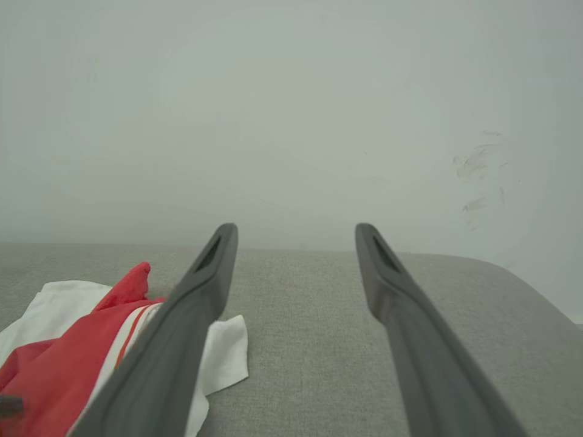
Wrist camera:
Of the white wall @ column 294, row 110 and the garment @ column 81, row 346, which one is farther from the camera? Comparing the garment @ column 81, row 346 with the white wall @ column 294, row 110, the object at greater depth is the white wall.
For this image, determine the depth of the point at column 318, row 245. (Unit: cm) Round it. The point at column 318, row 245 has a depth from the camera of 65 centimetres.
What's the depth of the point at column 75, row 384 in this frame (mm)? The point at column 75, row 384 appears at a camera distance of 175 millimetres.
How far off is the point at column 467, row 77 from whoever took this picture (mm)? The range from the camera to the point at column 467, row 77 is 511 millimetres.
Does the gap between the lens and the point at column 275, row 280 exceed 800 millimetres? No.
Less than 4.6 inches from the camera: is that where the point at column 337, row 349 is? No.
